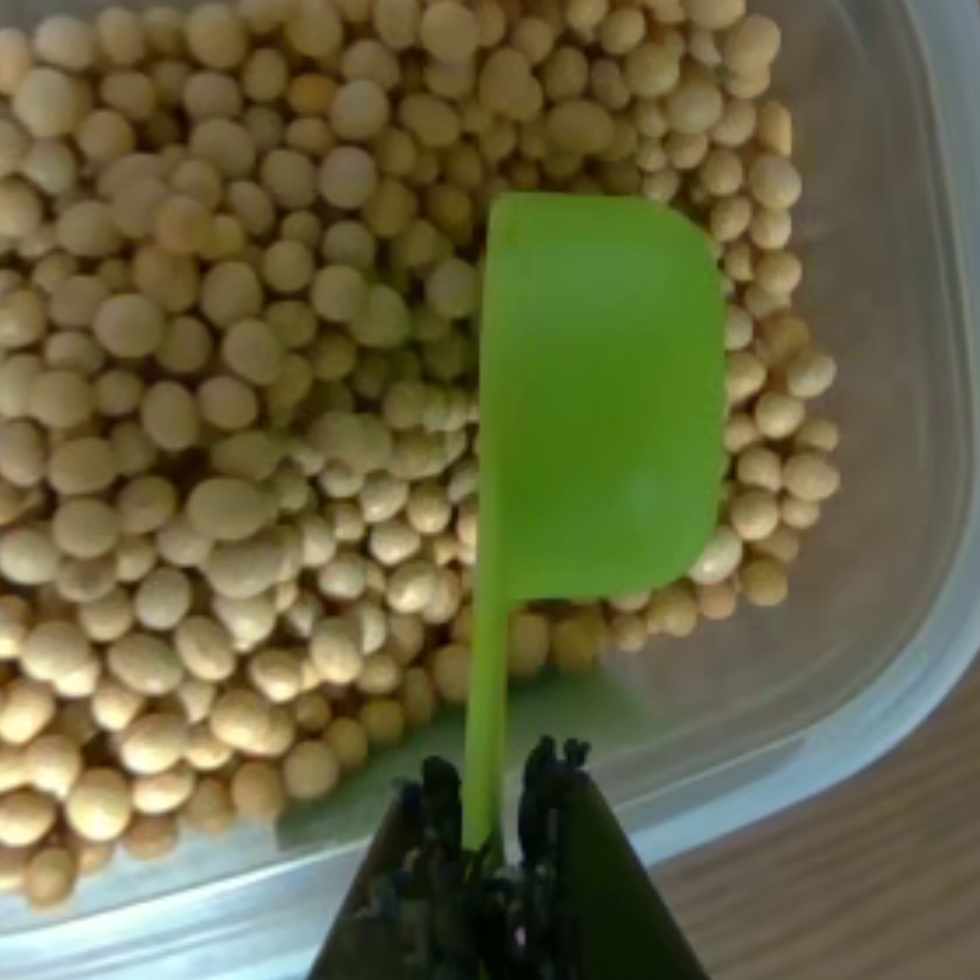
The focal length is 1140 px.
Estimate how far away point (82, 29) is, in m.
0.122
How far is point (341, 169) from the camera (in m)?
0.131
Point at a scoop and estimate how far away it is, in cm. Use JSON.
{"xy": [600, 302], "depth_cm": 10.9}
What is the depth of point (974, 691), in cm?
22.4
